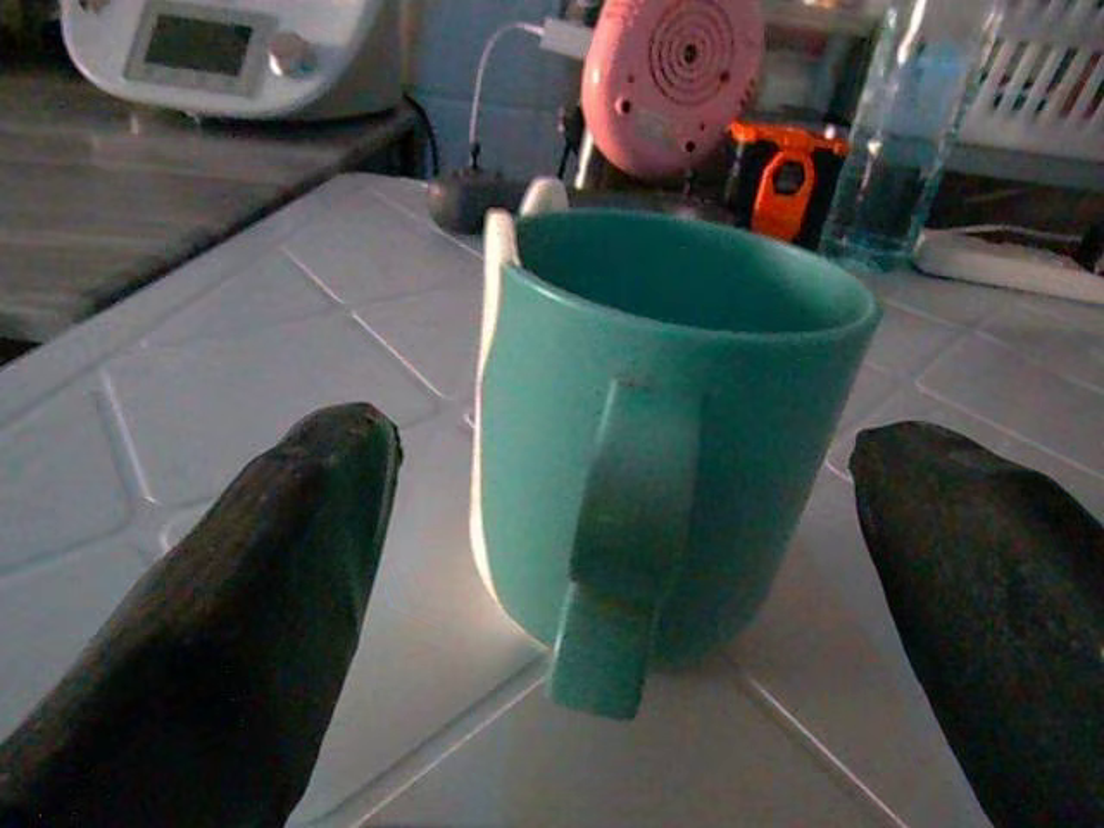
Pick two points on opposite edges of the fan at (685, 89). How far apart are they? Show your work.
Actual size ≈ 12.9 cm
Endpoints: (582, 89), (751, 89)
Apparent size = 751 - 582 = 169 px
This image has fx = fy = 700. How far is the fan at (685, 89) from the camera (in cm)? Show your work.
Depth = focal length * actual size / apparent size = 700 * 12.9 / 169 = 53.4 cm
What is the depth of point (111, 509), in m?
0.197
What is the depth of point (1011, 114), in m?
0.544
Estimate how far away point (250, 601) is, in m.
0.061
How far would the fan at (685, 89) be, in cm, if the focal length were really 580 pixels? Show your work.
Depth = focal length * actual size / apparent size = 580 * 12.9 / 169 = 44.3 cm
